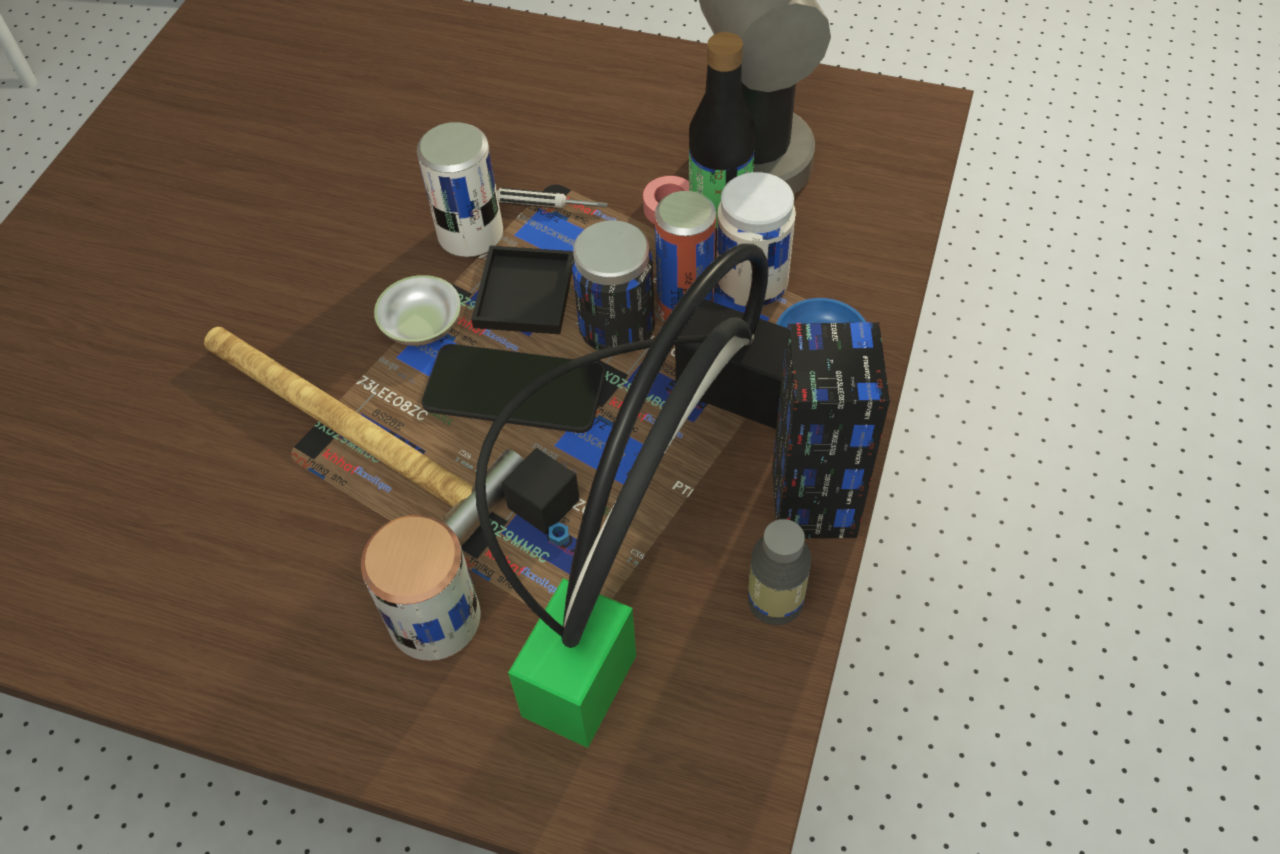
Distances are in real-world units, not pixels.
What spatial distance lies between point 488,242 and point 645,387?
41.6cm

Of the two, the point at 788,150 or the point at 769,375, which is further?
the point at 788,150

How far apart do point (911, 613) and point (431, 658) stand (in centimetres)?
90.7

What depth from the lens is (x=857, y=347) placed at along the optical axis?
2.858 feet

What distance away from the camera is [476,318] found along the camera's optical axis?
3.735 ft

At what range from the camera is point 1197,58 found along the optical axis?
2.30 m

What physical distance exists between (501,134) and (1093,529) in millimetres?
1026

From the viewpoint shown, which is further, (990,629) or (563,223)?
(990,629)

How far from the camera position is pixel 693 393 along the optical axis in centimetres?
72.4

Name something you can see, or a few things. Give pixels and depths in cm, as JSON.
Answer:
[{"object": "jar", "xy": [761, 224], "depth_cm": 105.7}, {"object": "screwdriver", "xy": [540, 199], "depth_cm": 122.5}]

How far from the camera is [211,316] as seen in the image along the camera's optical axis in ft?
3.83

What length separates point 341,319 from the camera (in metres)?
1.16

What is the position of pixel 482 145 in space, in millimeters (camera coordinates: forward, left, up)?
(1114, 145, 260)

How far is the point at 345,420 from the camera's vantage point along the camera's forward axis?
3.484ft

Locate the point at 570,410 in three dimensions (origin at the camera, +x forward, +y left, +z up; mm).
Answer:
(1081, 62, 15)

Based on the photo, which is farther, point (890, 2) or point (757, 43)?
point (890, 2)

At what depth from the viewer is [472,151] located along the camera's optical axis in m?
1.11

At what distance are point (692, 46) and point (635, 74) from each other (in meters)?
0.08
